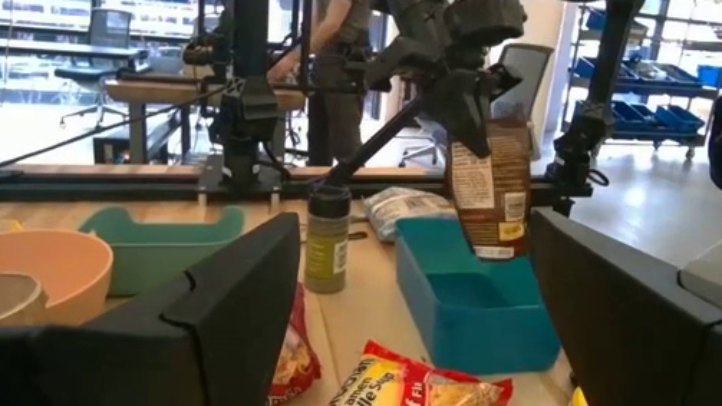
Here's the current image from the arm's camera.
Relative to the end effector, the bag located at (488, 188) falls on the right.
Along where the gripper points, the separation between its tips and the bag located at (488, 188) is 11.1 in.
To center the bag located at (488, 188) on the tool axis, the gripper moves 3.4 in to the right and 4.6 in down.
